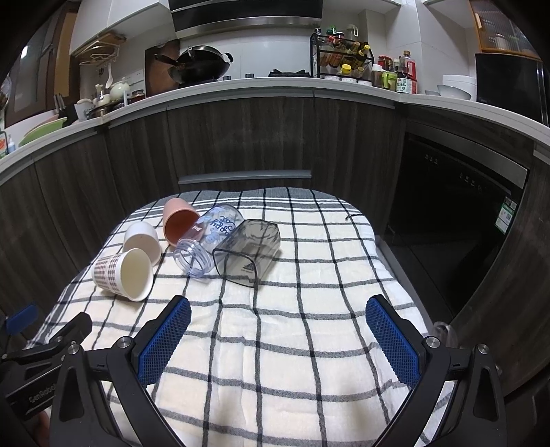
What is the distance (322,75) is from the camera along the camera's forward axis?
874 mm

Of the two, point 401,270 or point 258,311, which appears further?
point 401,270

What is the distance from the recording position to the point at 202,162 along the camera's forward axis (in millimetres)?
819

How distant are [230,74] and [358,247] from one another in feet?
4.33

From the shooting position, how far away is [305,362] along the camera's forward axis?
19.2 cm

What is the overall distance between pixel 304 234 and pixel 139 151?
0.87m

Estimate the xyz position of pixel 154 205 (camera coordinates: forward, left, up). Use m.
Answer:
(0.514, 0.346, 0.087)

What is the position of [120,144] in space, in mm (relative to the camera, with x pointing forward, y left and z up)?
(720, 746, 433)

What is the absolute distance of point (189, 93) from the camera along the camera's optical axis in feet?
2.05

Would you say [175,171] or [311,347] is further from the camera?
[175,171]

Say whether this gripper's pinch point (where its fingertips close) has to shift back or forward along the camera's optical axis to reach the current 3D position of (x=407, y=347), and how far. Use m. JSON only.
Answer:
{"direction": "back", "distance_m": 0.067}

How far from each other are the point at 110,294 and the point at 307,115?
0.83 meters

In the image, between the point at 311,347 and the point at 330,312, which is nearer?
the point at 311,347

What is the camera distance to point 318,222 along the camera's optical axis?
42.2 centimetres

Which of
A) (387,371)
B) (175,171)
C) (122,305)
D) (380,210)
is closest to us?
(387,371)

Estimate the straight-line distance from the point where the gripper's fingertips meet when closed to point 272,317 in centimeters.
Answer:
12.9

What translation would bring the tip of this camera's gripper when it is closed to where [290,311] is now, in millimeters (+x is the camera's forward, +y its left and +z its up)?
(122, -14, -56)

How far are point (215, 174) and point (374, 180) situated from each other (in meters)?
0.71

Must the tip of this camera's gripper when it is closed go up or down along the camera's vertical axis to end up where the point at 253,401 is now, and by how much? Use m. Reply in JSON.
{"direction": "down", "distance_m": 0.120}

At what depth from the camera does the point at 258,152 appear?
0.81m

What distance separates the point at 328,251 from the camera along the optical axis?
34.8 centimetres

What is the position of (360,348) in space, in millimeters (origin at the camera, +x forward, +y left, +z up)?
(200, -91, -125)

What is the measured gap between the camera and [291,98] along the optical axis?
682mm

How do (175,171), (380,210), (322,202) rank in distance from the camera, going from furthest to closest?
(380,210)
(175,171)
(322,202)

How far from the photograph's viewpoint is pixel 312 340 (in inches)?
8.47

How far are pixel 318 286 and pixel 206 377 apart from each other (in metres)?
0.19

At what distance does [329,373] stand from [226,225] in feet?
0.80
